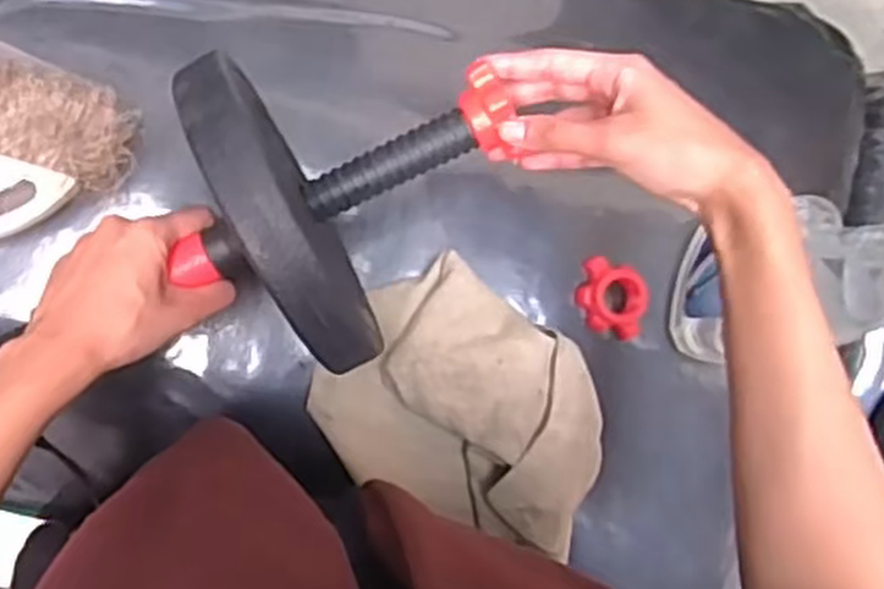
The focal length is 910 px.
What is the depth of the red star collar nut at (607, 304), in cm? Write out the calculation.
Edges: (575, 289), (647, 313)
True size ≈ 4.7 cm
Size in the image = √((647 − 575)² + (313 − 289)²) = 76 px
Distance from the camera = focal length × true size / size in the image = 910 × 4.7 / 76 = 56.3 cm
